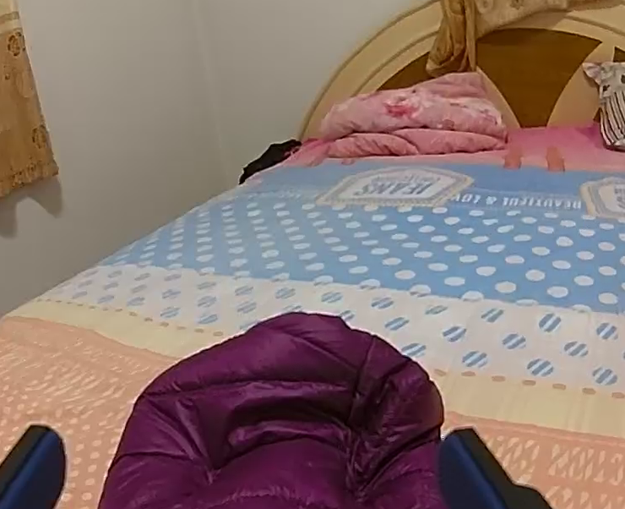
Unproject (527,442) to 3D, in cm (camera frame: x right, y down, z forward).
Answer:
(19.3, 15.9, 39.9)

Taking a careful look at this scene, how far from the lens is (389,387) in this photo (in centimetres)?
34.6

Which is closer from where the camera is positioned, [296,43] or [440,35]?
[440,35]

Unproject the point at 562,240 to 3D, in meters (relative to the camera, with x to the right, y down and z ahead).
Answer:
(0.421, -0.028, 0.784)

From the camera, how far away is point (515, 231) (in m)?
0.842

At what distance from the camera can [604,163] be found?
47.32 inches

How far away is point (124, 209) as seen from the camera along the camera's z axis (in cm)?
193.7

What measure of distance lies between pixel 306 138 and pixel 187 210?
620 mm

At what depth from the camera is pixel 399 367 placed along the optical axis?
13.91 inches

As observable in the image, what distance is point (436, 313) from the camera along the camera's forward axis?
2.058ft

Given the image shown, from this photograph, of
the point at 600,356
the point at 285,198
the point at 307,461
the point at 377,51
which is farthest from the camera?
the point at 377,51

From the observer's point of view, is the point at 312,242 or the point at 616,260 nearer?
the point at 616,260

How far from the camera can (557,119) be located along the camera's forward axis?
1.638m

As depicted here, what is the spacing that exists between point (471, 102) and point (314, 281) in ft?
3.252

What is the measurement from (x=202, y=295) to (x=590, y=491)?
59.7 centimetres

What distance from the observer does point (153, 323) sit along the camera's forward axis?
0.697m

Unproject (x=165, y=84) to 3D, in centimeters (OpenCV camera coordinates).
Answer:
(-61.9, -74.2, 206.3)

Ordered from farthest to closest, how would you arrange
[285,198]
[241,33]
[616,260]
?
[241,33] → [285,198] → [616,260]

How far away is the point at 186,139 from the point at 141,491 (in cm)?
206.2

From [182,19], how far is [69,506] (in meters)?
2.187

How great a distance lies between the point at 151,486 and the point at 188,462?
0.032 metres

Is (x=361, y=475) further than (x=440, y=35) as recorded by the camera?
No

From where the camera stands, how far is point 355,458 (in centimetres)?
33.1
